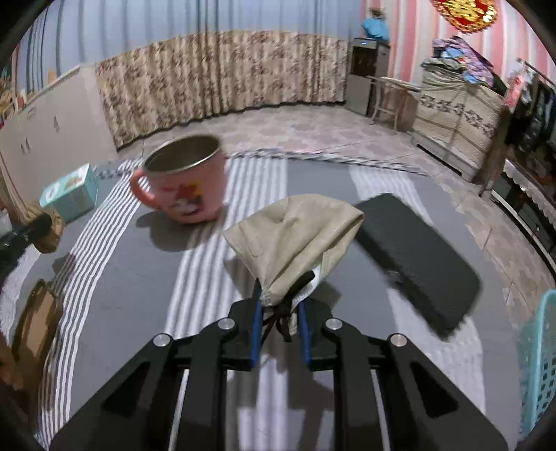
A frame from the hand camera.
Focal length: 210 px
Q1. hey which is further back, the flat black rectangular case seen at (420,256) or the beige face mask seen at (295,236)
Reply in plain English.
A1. I'd go with the flat black rectangular case.

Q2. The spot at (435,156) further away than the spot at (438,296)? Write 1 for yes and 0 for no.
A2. 1

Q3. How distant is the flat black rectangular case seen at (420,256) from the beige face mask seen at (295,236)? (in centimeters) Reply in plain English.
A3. Straight line: 13.2 cm.

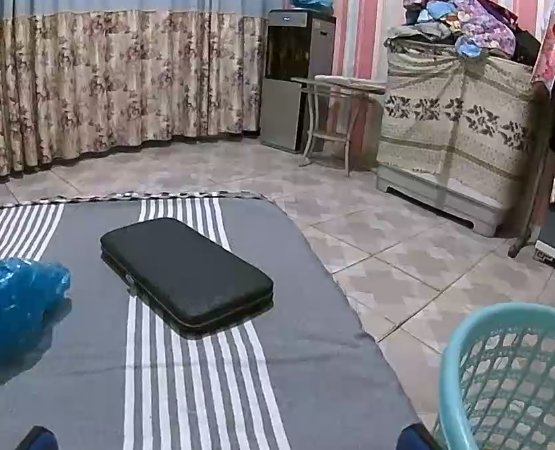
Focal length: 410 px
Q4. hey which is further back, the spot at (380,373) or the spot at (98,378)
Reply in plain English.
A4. I'd go with the spot at (380,373).

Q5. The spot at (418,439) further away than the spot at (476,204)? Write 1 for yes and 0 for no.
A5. 0

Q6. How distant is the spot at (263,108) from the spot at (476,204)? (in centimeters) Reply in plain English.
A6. Straight line: 172.0 cm.

